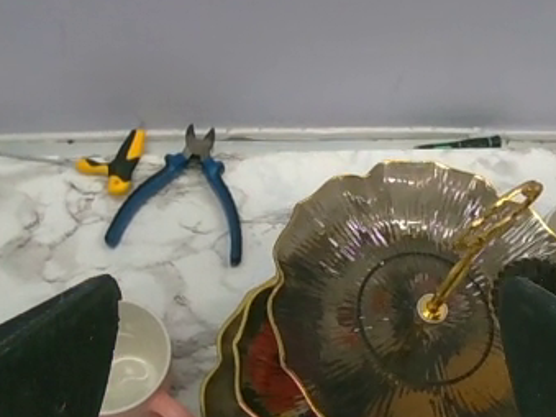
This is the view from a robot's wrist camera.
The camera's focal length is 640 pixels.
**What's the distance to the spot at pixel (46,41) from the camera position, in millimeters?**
roughly 560 mm

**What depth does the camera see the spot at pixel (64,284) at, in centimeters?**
roughly 57.6 cm

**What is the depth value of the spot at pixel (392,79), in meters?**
roughly 0.632 m

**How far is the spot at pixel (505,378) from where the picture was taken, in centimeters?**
roughly 32.1 cm

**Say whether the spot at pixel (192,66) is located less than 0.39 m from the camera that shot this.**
no

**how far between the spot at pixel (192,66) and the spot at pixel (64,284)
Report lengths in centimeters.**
roughly 22.4 cm

